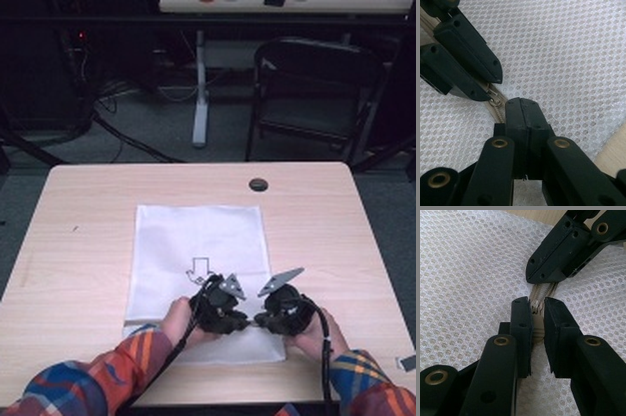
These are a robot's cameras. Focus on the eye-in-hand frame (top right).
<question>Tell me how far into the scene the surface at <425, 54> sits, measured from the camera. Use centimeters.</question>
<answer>6.8 centimeters</answer>
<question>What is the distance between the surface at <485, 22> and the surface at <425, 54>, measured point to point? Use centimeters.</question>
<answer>7.0 centimeters</answer>
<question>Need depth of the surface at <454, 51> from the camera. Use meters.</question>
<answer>0.088 meters</answer>
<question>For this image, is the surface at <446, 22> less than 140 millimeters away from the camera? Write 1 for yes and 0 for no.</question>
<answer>1</answer>
